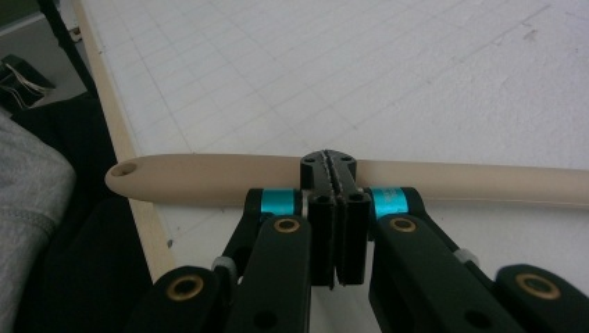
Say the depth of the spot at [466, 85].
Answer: 148 millimeters.
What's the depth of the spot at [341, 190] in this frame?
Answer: Its depth is about 78 millimeters.
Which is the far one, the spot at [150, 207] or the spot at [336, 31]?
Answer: It's the spot at [336, 31].
